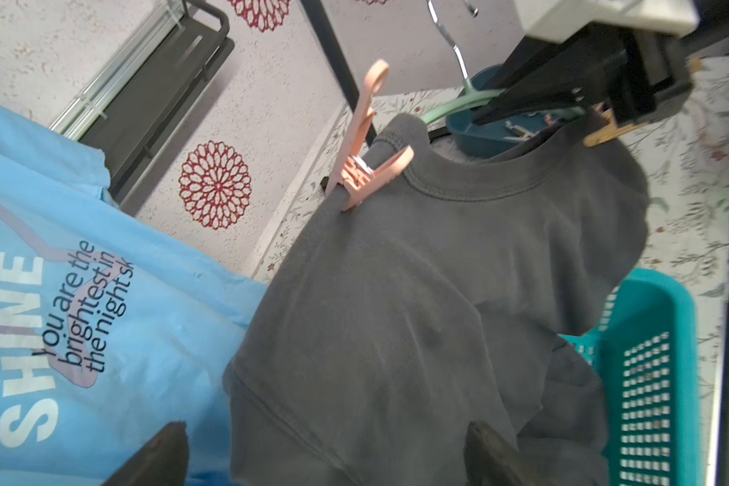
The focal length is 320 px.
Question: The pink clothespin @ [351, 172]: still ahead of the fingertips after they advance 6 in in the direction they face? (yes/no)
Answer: No

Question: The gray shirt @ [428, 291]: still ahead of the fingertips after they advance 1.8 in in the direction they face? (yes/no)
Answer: Yes

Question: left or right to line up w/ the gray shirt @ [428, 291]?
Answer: right

